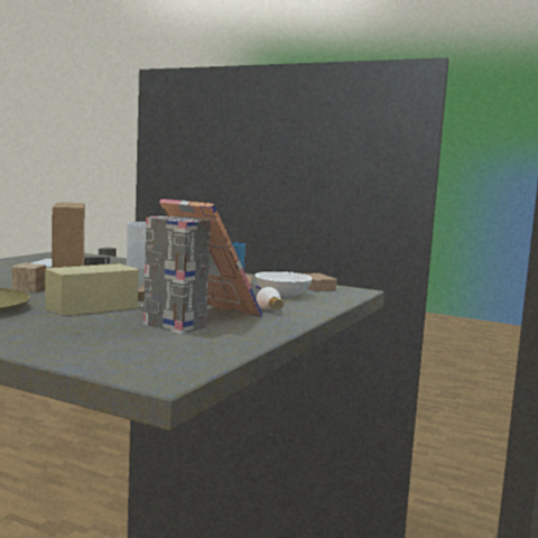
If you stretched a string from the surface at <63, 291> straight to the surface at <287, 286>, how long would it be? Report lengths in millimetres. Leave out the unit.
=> 354
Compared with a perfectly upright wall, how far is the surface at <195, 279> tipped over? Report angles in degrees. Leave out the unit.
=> 0
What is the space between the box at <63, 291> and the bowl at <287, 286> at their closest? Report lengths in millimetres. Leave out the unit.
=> 217
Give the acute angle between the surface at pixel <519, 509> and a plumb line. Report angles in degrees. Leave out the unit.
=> 0
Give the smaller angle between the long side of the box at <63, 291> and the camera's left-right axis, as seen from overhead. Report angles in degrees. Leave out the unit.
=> 41
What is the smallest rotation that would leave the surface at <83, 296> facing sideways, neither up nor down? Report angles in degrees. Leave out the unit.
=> 0
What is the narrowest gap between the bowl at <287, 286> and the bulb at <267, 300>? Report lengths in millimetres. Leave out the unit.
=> 64
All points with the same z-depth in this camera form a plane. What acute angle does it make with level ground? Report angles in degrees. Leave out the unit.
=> 81
